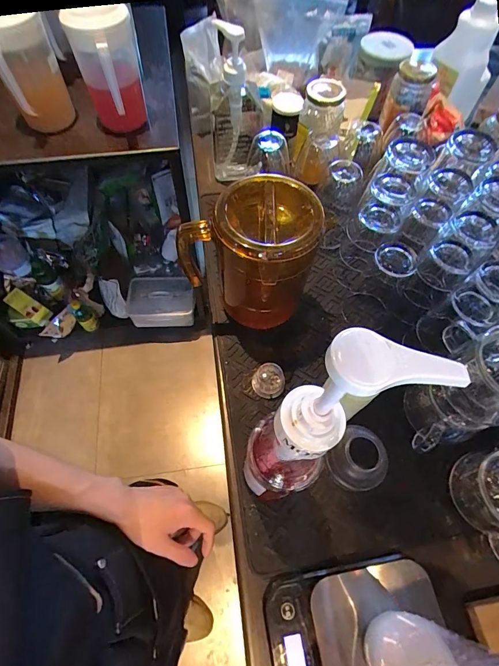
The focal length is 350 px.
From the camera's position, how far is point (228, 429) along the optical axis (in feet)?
1.79

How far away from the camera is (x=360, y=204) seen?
0.56 m

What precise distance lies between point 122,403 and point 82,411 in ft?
0.49

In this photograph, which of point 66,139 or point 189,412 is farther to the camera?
point 189,412

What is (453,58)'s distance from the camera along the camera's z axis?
739 mm

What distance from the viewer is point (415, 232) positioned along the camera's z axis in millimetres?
591

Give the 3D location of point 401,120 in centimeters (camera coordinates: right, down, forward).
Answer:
(28.6, -39.9, 66.6)

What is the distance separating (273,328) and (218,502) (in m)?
0.88

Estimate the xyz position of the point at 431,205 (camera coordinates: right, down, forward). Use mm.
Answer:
(302, -211, 588)

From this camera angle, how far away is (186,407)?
1.39 meters

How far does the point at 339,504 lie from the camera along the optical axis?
49.3 cm

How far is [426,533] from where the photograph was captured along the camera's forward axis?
1.559 feet

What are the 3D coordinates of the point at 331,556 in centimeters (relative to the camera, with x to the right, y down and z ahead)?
(10.5, 28.7, 45.4)

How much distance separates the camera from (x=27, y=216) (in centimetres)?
133.0

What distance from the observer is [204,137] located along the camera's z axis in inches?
35.37

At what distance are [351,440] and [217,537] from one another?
90.5 centimetres

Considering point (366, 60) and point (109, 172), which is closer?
point (366, 60)

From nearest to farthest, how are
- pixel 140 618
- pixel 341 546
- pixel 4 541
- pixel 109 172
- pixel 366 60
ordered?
pixel 4 541
pixel 140 618
pixel 341 546
pixel 366 60
pixel 109 172

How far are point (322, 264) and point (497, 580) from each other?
53.1cm

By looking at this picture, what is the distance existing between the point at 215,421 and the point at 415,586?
0.98 meters

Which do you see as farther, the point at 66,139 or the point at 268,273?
the point at 66,139

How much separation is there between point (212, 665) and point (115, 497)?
0.98m

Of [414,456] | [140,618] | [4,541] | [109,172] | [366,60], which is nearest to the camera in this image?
[4,541]
